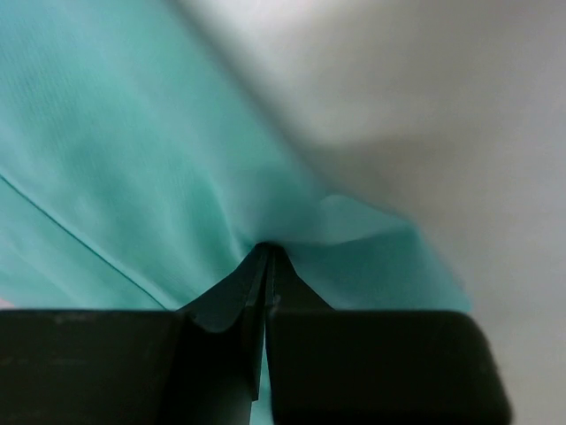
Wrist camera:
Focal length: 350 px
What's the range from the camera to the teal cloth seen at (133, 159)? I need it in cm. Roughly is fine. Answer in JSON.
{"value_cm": 13}
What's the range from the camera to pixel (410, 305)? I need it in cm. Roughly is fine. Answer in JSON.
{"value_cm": 15}
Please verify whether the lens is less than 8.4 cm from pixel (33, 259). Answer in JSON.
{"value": false}
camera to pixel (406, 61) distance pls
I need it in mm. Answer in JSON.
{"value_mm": 98}
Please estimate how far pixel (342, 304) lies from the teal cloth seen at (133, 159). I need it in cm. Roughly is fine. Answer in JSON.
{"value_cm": 11}
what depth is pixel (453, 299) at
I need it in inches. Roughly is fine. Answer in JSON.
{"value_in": 6}
